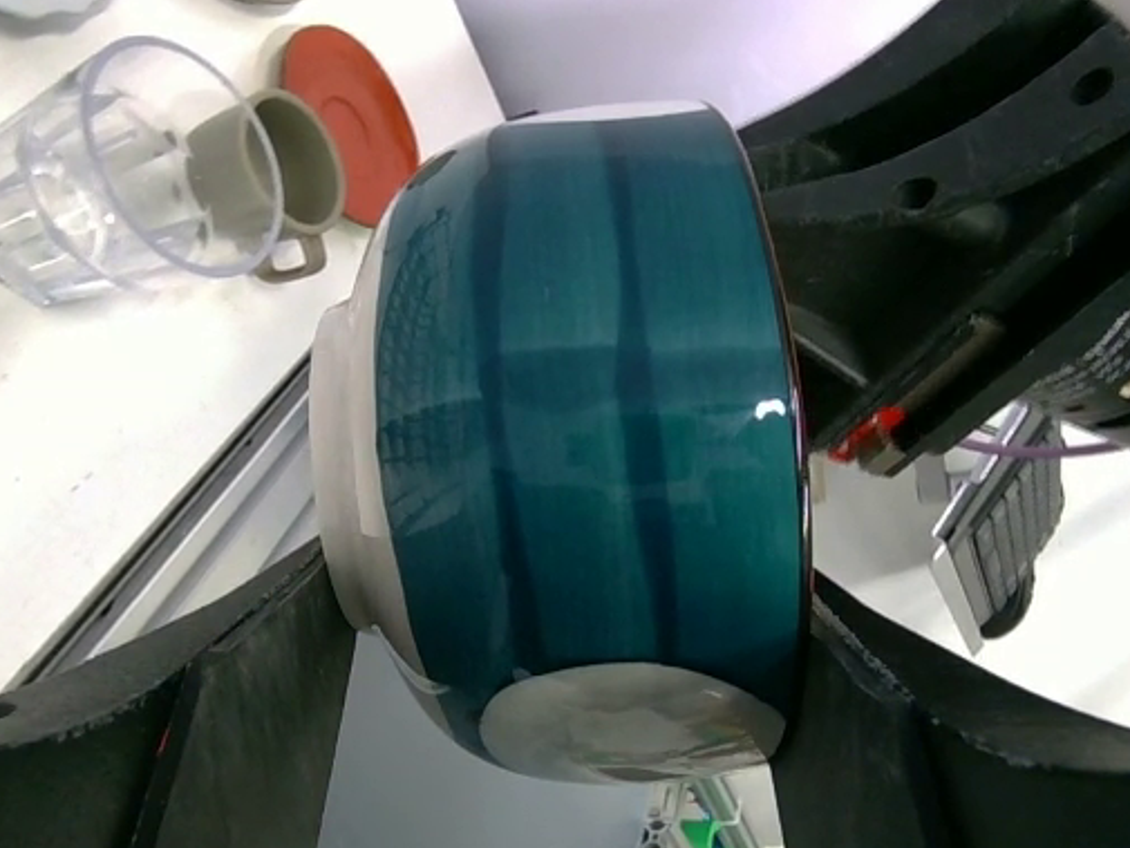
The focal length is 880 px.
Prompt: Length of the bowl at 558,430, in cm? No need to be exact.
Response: Approximately 9cm.

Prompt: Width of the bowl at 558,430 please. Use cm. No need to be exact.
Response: Approximately 6cm.

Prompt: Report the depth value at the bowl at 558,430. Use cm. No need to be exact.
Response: Approximately 10cm.

